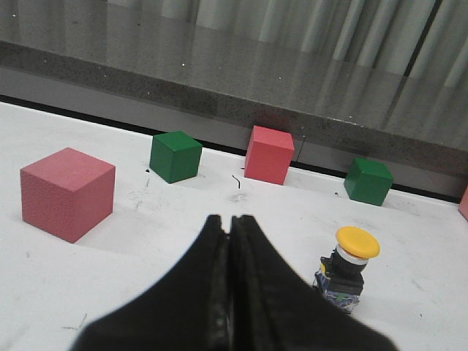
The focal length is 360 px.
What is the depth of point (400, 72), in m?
1.130
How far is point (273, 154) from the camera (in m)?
0.503
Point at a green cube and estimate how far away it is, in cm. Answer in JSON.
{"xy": [176, 153], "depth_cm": 44.6}
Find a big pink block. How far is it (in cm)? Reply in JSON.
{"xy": [67, 186], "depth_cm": 31.5}
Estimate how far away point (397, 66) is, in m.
1.123
